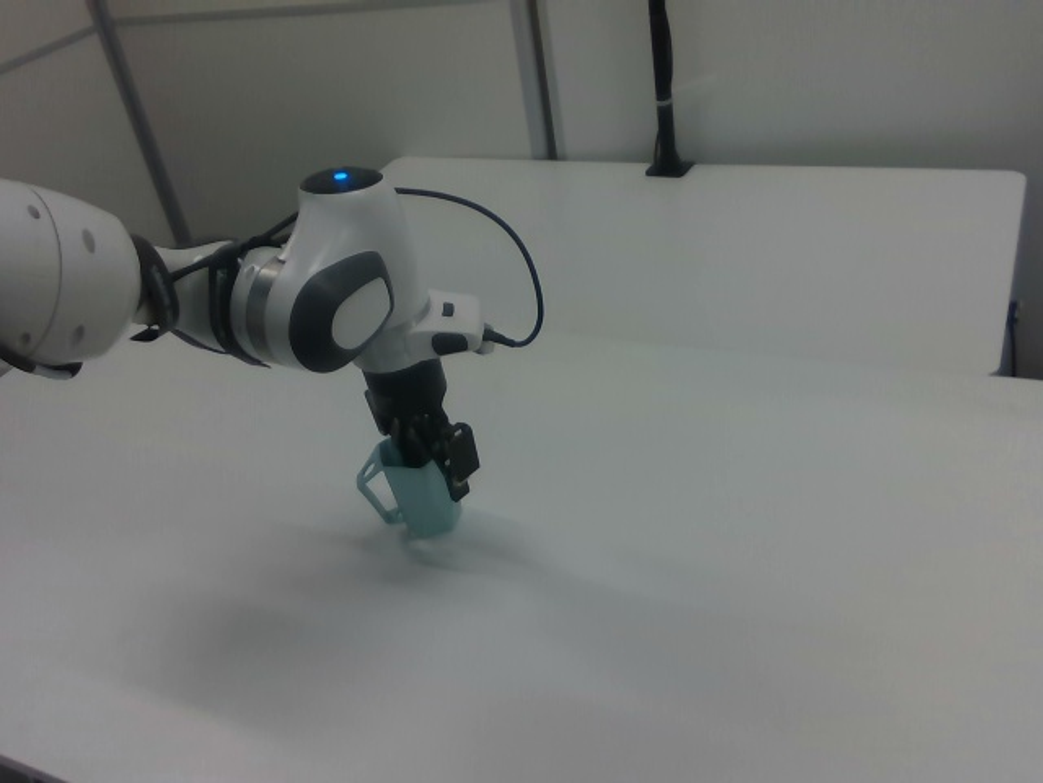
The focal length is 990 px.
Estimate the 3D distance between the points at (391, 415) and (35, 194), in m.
0.417
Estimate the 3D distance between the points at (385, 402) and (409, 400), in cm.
2.4
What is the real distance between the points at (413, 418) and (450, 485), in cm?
8.1
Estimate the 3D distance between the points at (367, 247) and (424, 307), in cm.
9.5
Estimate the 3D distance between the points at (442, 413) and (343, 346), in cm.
18.4
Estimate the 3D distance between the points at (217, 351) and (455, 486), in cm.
27.8
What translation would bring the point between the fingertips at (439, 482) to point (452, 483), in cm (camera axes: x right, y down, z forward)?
1.7, -0.2, -4.5
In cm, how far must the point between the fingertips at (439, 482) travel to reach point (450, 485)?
4.8
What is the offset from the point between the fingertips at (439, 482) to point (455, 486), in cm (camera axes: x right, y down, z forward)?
2.0, 0.1, -4.4
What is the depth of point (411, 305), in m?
0.867
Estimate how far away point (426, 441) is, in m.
0.962
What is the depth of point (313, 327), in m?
0.763
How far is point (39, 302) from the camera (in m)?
0.554
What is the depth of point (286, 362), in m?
0.784
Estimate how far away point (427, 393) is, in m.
0.926
